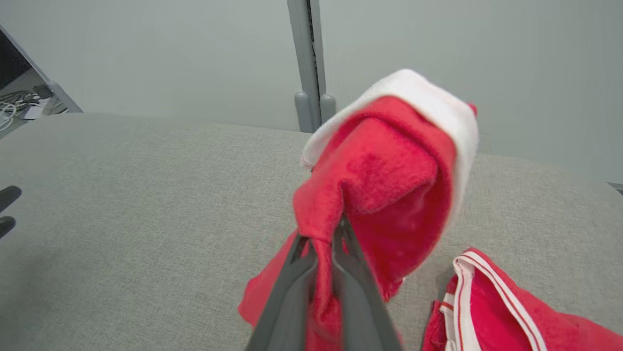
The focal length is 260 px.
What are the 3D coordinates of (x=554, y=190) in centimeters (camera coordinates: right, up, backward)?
(28.6, -1.6, -29.3)

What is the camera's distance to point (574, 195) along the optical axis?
28.6cm

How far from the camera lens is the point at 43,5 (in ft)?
2.43

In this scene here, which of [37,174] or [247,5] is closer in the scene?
[37,174]

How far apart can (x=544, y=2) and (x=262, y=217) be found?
22.34 inches

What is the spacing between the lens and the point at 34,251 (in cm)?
30.2

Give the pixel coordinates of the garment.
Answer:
(390,188)

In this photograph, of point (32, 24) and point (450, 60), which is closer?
point (450, 60)

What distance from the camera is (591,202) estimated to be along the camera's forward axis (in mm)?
278

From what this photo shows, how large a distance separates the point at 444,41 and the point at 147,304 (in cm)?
62.6

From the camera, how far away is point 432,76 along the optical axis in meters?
0.57

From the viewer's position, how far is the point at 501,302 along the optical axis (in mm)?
187

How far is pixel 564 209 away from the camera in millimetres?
272

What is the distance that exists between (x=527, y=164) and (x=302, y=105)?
52.5 centimetres

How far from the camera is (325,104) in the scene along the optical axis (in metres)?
0.70

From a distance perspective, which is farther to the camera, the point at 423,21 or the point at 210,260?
the point at 423,21

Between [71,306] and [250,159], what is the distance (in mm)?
249

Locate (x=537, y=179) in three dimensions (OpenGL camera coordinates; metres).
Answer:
(0.274, -0.004, -0.305)
